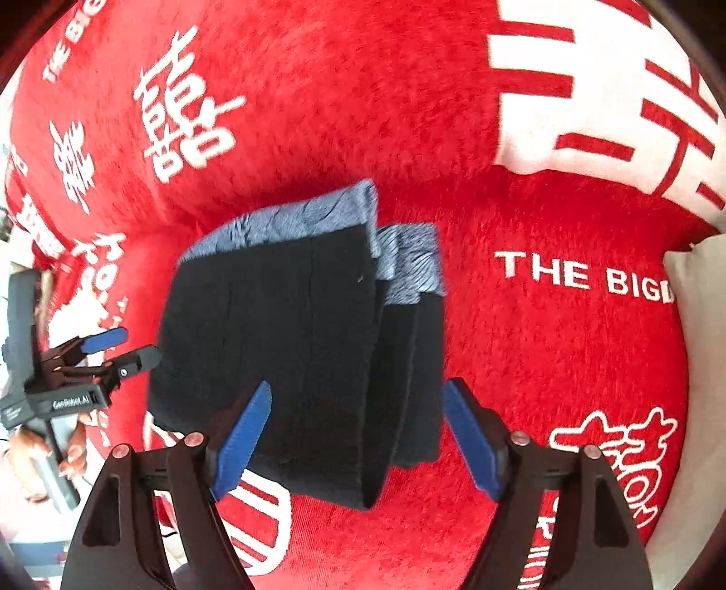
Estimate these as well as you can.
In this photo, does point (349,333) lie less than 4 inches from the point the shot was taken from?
No.
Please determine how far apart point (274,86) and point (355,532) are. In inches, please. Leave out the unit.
13.6
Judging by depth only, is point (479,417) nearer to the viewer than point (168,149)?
Yes.
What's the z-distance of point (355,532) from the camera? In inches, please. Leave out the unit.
6.8
